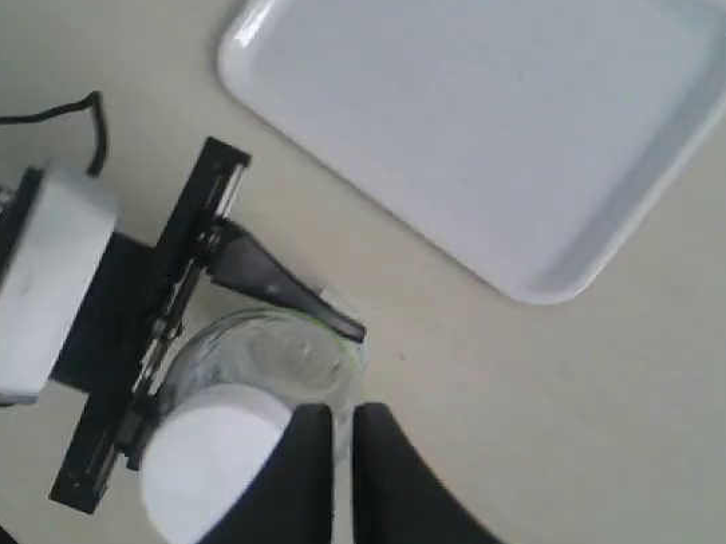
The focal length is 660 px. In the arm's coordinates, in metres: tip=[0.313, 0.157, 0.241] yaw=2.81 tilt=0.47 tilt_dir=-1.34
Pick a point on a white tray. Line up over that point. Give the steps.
White tray: pixel (519, 114)
Where the gripper would land: (450, 347)
Offset right in the picture ≈ 0.035 m
Offset up in the picture ≈ 0.134 m
Picture right, in the arm's axes = (cos(yaw), sin(yaw)) = (cos(2.81), sin(2.81)) = (-0.946, 0.326)
Picture up, in the arm's axes = (-sin(yaw), cos(yaw)) = (-0.326, -0.946)
Move = offset right * picture right + offset up * picture up = 0.035 * (-0.946, 0.326) + 0.134 * (-0.326, -0.946) = (-0.077, -0.115) m
New position = tip + move = (0.313, 0.157) + (-0.077, -0.115) = (0.236, 0.042) m
Length of the move = sqrt((-0.077)^2 + (-0.115)^2) = 0.138 m
Lined up before moving (within 0.02 m)? 0.138 >= 0.02, so no
